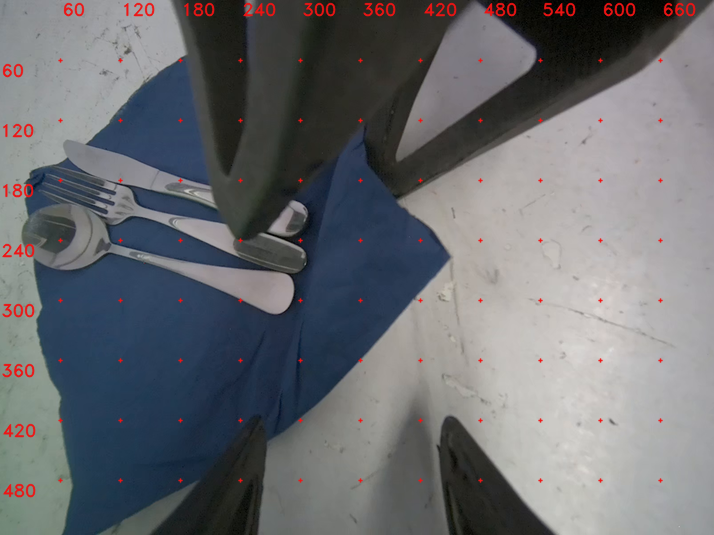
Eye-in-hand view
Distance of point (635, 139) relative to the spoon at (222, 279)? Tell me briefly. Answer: Approximately 18 cm.
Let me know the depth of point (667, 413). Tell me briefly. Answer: Depth: 10 cm.
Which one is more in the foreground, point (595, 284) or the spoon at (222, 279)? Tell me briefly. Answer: point (595, 284)
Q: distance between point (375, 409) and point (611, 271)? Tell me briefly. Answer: It's about 10 cm.
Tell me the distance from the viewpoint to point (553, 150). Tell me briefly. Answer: Roughly 12 cm.
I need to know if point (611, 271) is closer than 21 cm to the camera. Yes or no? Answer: Yes
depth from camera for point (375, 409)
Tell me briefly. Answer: It's about 12 cm away.
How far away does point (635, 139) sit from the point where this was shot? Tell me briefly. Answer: It's about 11 cm away.
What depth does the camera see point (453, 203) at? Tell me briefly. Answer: Approximately 13 cm.
